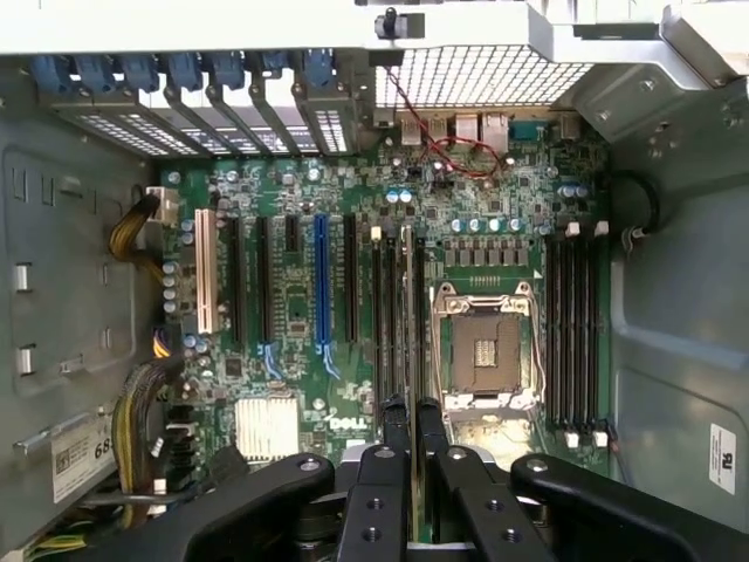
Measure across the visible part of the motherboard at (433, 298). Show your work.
True size ≈ 31.5 cm
Endpoints: (164, 302), (606, 296)
Size in pixels = sqrt((606 - 164)^2 + (302 - 296)^2) = 442 px
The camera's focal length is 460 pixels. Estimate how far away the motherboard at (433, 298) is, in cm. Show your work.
Depth = focal length * true size / size in pixels = 460 * 31.5 / 442 = 32.8 cm
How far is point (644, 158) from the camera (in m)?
0.28
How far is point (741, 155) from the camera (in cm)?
20.7
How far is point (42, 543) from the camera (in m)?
0.26
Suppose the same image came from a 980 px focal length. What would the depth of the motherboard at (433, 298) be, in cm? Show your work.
Depth = focal length * true size / size in pixels = 980 * 31.5 / 442 = 69.8 cm
